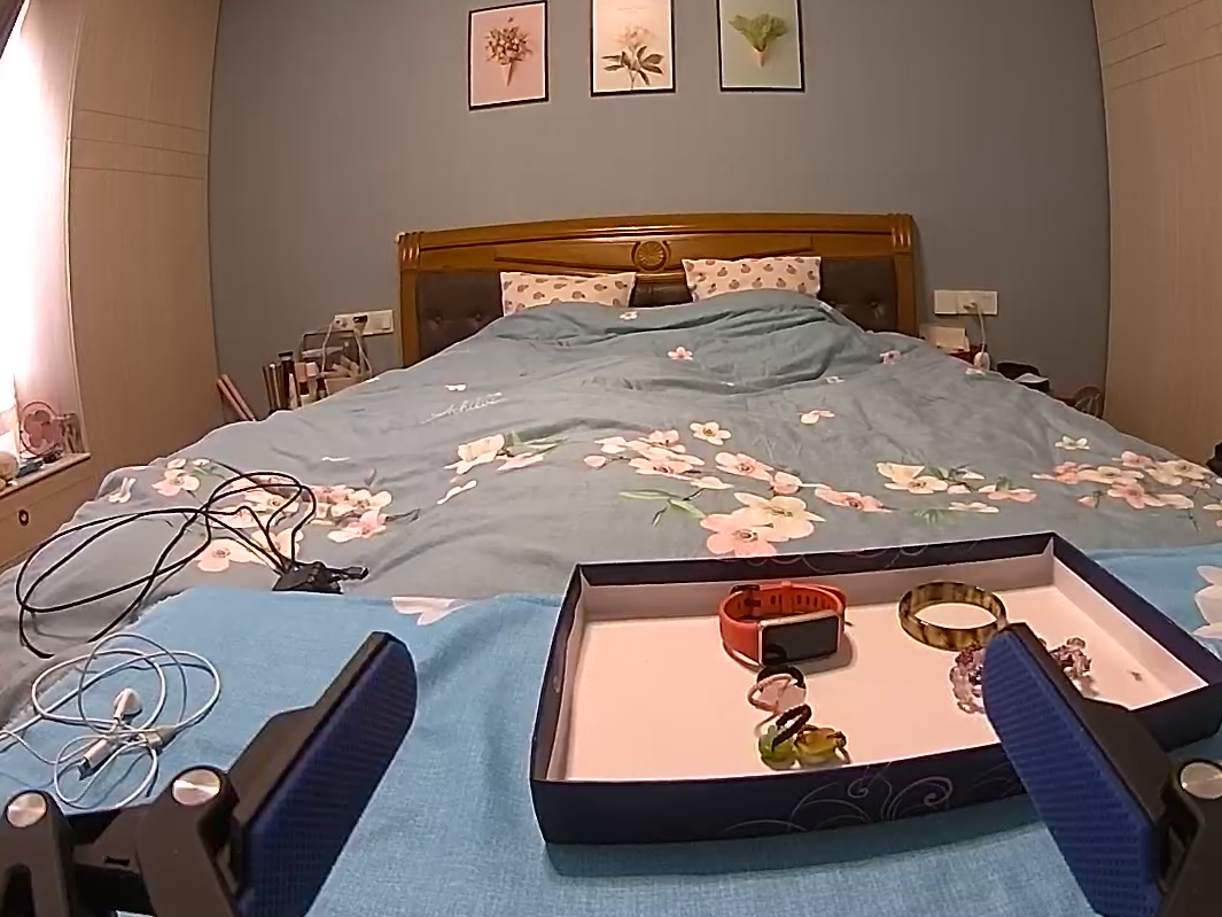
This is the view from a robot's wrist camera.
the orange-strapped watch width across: 6.2 centimeters
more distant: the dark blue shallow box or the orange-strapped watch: the orange-strapped watch
